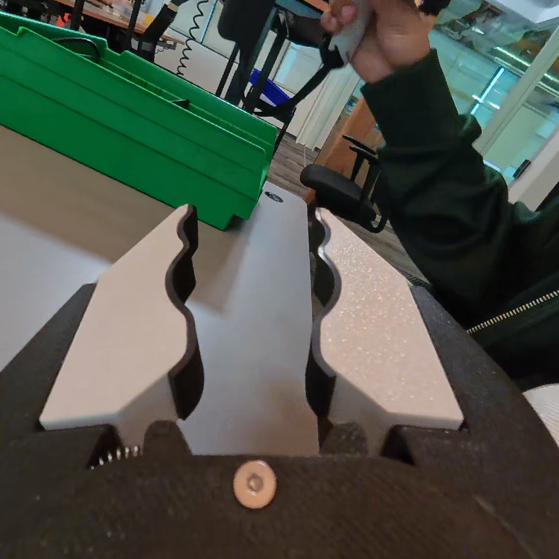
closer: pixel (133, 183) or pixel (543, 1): Pixel (133, 183).
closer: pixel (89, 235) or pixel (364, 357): Pixel (364, 357).
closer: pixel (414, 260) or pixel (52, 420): Pixel (52, 420).
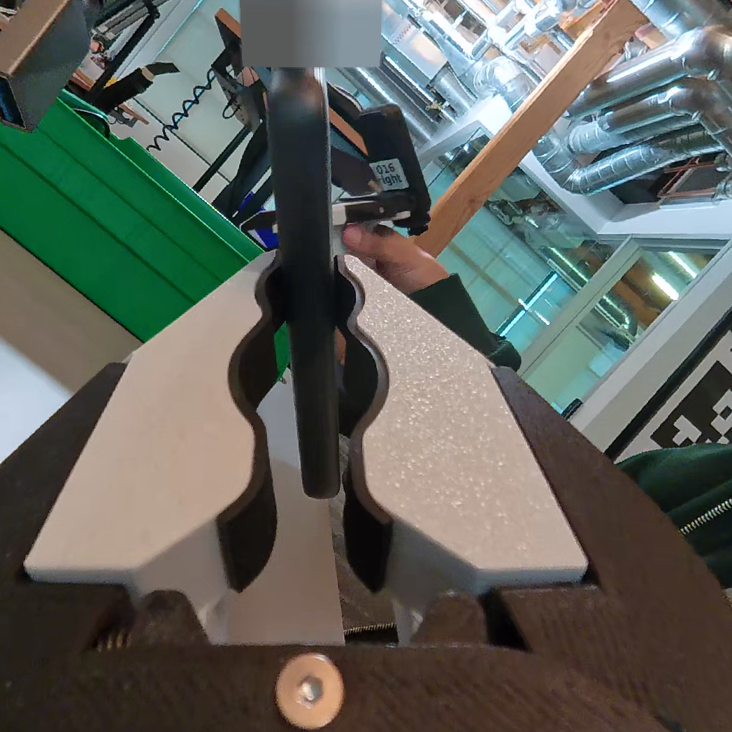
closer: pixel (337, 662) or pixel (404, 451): Pixel (337, 662).
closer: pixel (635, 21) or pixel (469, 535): Pixel (469, 535).
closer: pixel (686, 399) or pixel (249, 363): Pixel (249, 363).
